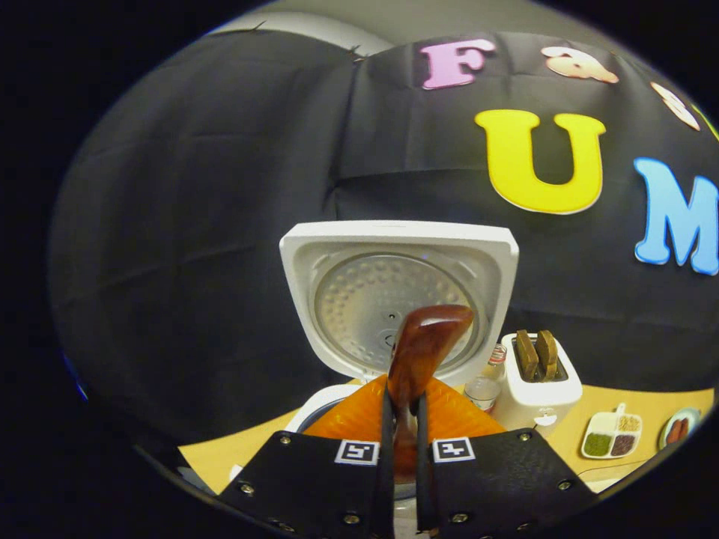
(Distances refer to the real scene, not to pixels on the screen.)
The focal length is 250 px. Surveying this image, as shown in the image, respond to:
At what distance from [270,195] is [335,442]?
2.579 feet

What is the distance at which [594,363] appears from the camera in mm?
340

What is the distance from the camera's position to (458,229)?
18.2 centimetres

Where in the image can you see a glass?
(481,389)

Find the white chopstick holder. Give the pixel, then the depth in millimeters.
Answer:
(538, 374), 255 millimeters

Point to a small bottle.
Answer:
(493,359)

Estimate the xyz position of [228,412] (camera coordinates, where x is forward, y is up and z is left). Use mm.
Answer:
(732, -676, 607)

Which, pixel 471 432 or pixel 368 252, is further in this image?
pixel 368 252

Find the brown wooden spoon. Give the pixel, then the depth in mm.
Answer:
(430, 337), 85 mm

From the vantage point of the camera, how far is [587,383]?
34.3 centimetres

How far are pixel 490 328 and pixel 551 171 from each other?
1.563 feet

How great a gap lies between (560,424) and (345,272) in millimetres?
525

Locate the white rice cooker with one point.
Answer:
[317,408]

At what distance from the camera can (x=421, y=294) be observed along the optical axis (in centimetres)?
21.1

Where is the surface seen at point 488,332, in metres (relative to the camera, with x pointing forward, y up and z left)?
(0.191, -0.067, -0.117)

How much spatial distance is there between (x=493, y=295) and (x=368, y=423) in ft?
0.511

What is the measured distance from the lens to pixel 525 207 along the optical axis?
0.432 meters

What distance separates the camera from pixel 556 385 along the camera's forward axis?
0.214 metres

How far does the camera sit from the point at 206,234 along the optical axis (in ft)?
2.046

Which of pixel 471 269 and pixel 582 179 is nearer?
pixel 471 269

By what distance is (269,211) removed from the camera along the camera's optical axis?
725 mm

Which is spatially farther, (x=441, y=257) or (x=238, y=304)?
(x=238, y=304)
